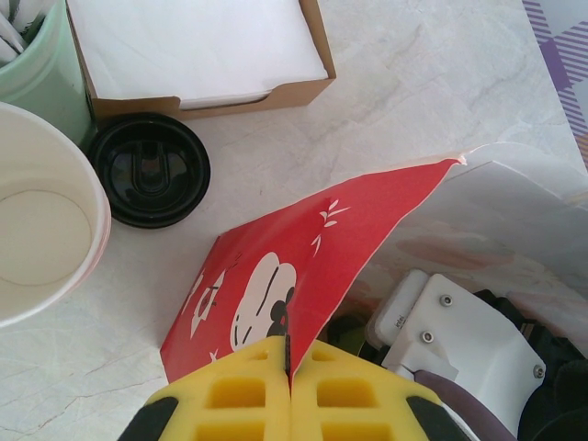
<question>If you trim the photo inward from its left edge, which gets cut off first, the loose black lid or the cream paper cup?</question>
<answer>the cream paper cup</answer>
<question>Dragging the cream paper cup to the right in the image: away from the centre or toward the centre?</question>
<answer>toward the centre</answer>
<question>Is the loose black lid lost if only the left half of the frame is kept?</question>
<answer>no</answer>
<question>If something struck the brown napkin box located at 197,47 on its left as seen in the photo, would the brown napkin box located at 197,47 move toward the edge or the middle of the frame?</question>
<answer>the middle</answer>
